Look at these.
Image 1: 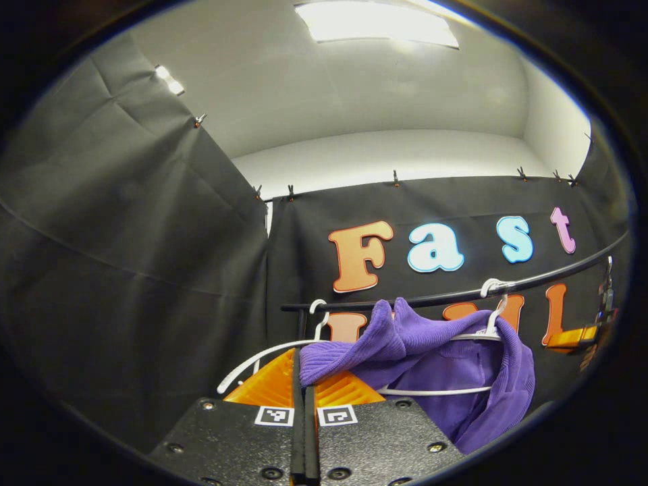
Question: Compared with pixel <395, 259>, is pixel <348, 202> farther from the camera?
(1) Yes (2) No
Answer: (1)

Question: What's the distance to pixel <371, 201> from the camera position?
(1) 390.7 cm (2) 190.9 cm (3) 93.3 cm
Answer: (3)

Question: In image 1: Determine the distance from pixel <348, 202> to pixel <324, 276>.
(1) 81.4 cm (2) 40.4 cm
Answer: (2)

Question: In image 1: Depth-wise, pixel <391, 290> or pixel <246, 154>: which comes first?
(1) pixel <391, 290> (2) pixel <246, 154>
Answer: (1)

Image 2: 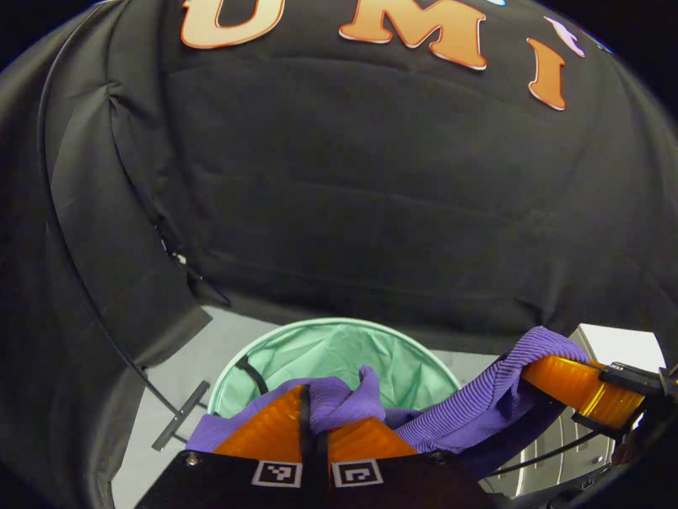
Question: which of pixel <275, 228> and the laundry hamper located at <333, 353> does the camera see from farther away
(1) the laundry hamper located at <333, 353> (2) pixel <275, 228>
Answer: (2)

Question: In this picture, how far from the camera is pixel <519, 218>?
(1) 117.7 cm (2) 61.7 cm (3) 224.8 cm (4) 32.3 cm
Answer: (2)

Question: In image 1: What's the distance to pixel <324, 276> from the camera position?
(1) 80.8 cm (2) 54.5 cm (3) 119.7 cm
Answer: (1)

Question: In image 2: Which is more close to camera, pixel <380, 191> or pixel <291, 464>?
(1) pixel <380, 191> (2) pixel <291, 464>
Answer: (2)

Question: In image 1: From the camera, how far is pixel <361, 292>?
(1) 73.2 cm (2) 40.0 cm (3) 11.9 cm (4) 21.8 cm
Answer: (1)

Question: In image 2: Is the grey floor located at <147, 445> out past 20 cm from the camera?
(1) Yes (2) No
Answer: (1)

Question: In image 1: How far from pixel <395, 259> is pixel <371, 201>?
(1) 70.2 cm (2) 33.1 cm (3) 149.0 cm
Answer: (2)

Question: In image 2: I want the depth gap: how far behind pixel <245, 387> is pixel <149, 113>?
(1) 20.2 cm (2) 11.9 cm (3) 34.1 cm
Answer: (1)

